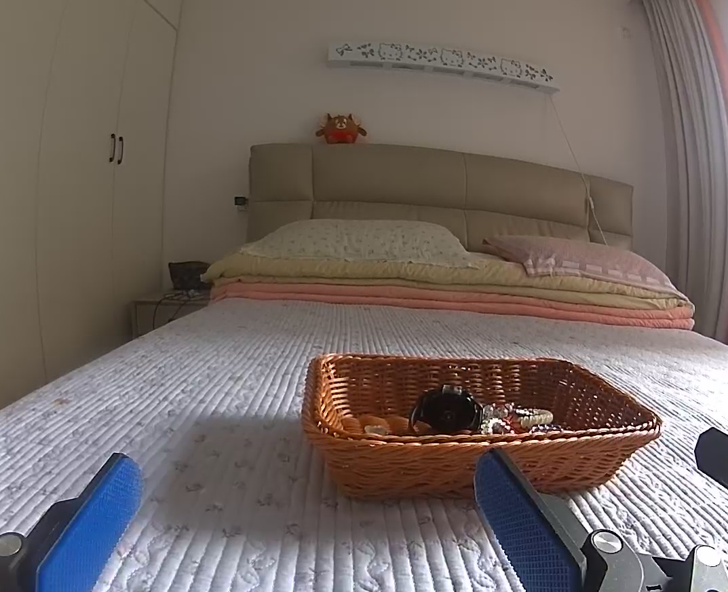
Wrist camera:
Please report the distance between the lens and the point at [389, 26]. Write numbers in words.
One hundred eighty centimetres.

hey which is further back, the point at [627, 197] or the point at [237, 432]
The point at [627, 197].

How far do you reckon the point at [542, 233] is from the point at [237, 432]? Write numbers in words.
One hundred seventy-one centimetres.

The point at [106, 398] is it farther from camera than the point at [134, 574]? (yes/no)
Yes.

How far would I have to move to get from the point at [106, 398] to the point at [627, 197] in a straight line? Write numbers in words.
Two hundred twenty-two centimetres.

So how far is the point at [239, 411] from the point at [389, 26]? Write numbers in words.
Two hundred six centimetres.

What's the range from the camera to the point at [542, 233]? Write numbers in words.
One hundred seventy-four centimetres.

